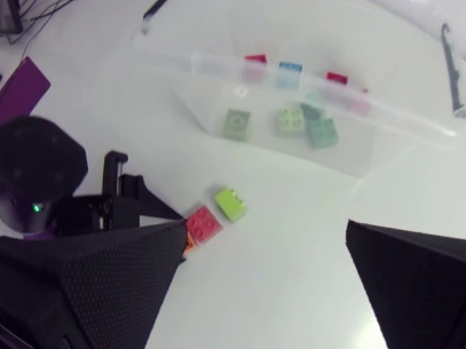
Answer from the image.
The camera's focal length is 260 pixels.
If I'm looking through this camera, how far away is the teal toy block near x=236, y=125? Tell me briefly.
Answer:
Roughly 288 mm from the viewpoint.
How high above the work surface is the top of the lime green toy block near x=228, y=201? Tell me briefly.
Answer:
It reaches 31 mm.
